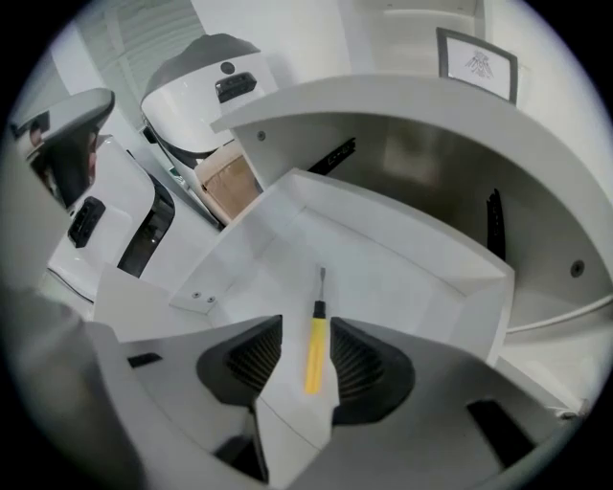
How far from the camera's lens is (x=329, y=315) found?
0.182 meters

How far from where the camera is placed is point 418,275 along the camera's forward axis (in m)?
0.176

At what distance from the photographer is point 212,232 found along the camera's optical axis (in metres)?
0.626

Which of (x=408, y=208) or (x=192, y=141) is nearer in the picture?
(x=408, y=208)

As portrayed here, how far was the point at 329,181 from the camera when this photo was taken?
0.631ft

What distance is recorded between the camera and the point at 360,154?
0.367 m

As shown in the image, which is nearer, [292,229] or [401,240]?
[401,240]

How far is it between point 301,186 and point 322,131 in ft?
0.434

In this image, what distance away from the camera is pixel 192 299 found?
0.621ft

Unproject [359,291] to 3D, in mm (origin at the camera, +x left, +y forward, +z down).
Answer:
(-71, 188, 63)

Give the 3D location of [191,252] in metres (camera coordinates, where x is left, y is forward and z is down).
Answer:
(0.492, 0.507, 0.026)

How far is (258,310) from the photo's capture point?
0.677 ft

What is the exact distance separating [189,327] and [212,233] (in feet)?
1.894

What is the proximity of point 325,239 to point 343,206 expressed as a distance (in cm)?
6.4

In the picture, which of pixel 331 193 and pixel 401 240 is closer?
pixel 401 240

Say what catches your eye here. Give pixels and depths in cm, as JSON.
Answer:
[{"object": "open white drawer", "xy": [402, 238], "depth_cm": 16.8}, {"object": "yellow-handled screwdriver", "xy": [316, 345], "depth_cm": 15.4}]

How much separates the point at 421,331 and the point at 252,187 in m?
0.414

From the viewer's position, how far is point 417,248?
16.1cm
